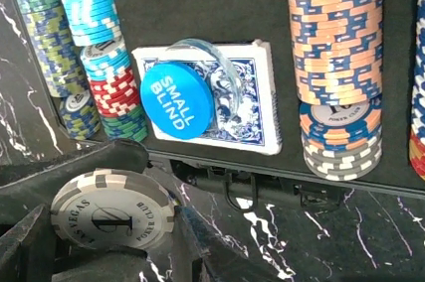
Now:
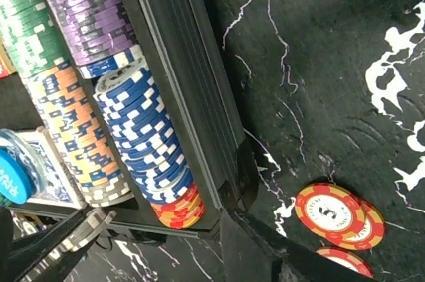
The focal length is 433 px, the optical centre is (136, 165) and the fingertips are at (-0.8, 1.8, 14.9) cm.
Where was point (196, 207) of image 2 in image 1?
out of view
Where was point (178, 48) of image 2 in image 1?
out of view
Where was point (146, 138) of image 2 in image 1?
out of view
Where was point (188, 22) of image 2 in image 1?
out of view
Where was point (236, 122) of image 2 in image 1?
out of view
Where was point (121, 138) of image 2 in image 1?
out of view
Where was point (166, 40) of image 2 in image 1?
out of view
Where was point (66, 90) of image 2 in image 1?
out of view
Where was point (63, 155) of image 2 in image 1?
[316, 77]
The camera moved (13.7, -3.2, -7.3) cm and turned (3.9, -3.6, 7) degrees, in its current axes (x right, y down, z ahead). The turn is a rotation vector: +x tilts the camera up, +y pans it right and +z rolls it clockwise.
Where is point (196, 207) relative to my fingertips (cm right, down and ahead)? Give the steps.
In image 1: out of view, so can't triangulate
Depth by eye ~ 24.9 cm
Right of the camera = (x - centre x) * depth / focal length = (196 - 136) * 24.9 / 433 = 3.5 cm
Down from the camera = (y - centre y) * depth / focal length = (207 - 165) * 24.9 / 433 = 2.4 cm
Offset = (right, down, depth) - fingertips = (3.5, 2.4, 24.9) - (-0.8, 1.8, 14.9) = (4.3, 0.6, 10.0) cm
Would the fingertips close on that exact spot? no
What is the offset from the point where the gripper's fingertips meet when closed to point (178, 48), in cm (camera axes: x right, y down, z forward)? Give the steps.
In image 1: out of view, so can't triangulate
Depth by eye ~ 20.9 cm
Right of the camera = (x - centre x) * depth / focal length = (178 - 136) * 20.9 / 433 = 2.0 cm
Down from the camera = (y - centre y) * depth / focal length = (48 - 165) * 20.9 / 433 = -5.6 cm
Offset = (right, down, depth) - fingertips = (2.0, -5.6, 20.9) - (-0.8, 1.8, 14.9) = (2.8, -7.4, 6.0) cm
Would the fingertips close on that exact spot? no
